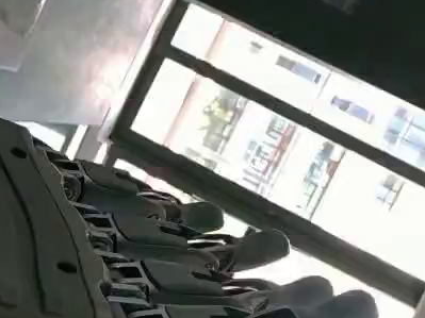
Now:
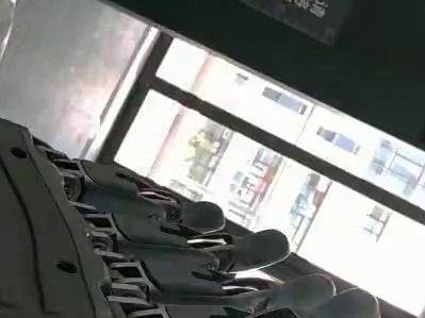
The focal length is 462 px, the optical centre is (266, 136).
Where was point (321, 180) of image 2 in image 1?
[334, 149]
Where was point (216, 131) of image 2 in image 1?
[230, 100]
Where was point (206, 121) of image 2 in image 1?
[220, 90]
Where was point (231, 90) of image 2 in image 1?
[246, 59]
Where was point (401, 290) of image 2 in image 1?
[412, 258]
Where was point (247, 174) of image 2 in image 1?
[261, 144]
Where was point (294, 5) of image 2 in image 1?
out of view
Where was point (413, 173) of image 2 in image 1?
out of view
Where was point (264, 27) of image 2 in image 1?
out of view
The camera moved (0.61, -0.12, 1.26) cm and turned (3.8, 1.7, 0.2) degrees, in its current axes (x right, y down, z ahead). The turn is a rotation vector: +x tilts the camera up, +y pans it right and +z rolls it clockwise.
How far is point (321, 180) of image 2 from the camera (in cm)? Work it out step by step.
Same point in image 1: (334, 149)
Lens distortion: small
With the camera's turn undone = (334, 149) rotated by (-3.8, -1.7, -0.2) degrees = (320, 179)
Disparity in x = 320 − 321 = -1 px, too small to triangulate
Depth ≈ 257.6 cm
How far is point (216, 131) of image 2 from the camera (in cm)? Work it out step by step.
Same point in image 1: (230, 100)
Lens distortion: small
With the camera's turn undone = (230, 100) rotated by (-3.8, -1.7, -0.2) degrees = (216, 131)
Disparity in x = 216 − 216 = 0 px, too small to triangulate
Depth ≈ 263.1 cm
